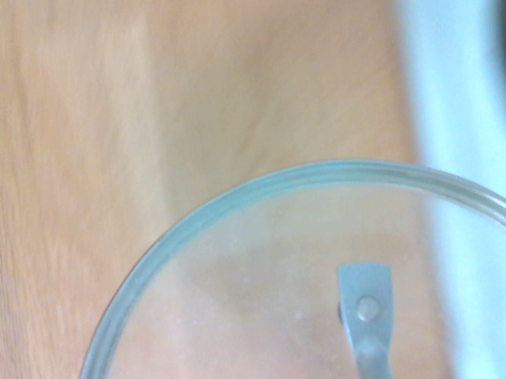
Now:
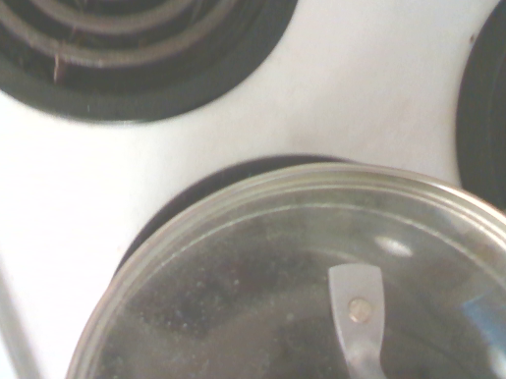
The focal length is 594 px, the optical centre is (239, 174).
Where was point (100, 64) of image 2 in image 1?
out of view
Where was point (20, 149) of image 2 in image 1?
out of view
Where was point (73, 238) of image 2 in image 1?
out of view
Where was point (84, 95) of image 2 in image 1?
out of view
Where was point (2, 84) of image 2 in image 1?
out of view
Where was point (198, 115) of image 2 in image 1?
out of view
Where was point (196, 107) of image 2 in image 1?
out of view
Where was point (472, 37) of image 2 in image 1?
out of view
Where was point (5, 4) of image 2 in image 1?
out of view
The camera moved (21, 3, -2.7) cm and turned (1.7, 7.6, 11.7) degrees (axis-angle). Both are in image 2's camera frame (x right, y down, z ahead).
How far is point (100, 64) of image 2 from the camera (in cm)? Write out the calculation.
Match in image 1: out of view, so can't triangulate
Depth ≈ 28.0 cm
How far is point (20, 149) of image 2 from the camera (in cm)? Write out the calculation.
Match in image 1: out of view, so can't triangulate
Depth ≈ 28.3 cm
